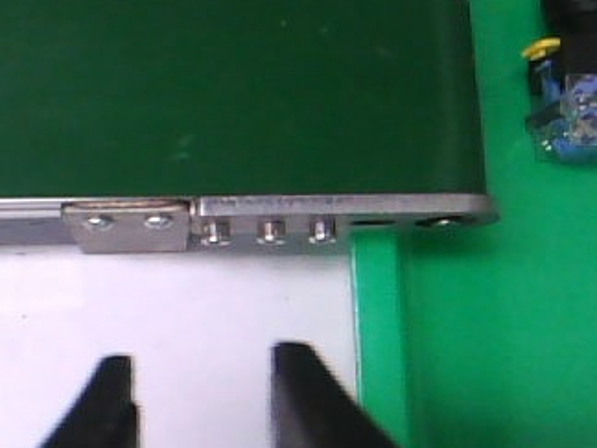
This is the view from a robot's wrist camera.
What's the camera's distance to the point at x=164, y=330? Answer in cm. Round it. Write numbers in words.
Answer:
twenty-nine centimetres
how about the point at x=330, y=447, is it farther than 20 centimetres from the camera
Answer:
no
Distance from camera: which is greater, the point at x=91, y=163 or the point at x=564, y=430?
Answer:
the point at x=564, y=430
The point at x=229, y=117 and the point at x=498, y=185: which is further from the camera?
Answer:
the point at x=498, y=185
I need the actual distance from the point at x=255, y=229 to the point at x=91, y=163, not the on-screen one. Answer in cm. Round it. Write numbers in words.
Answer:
five centimetres
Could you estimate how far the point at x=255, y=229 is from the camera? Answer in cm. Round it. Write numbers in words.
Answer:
twenty-four centimetres
